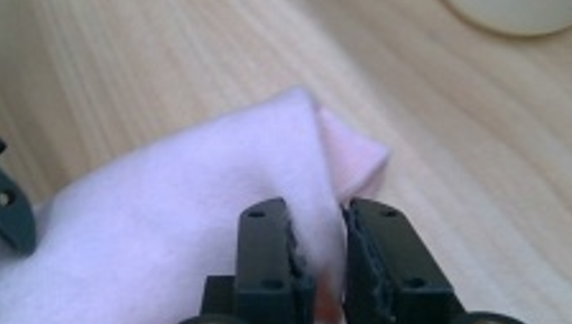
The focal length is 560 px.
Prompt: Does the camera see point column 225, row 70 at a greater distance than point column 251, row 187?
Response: Yes

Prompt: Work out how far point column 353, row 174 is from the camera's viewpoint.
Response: 114mm

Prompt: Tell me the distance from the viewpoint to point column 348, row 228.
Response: 91mm

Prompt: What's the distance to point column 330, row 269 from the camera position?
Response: 93mm

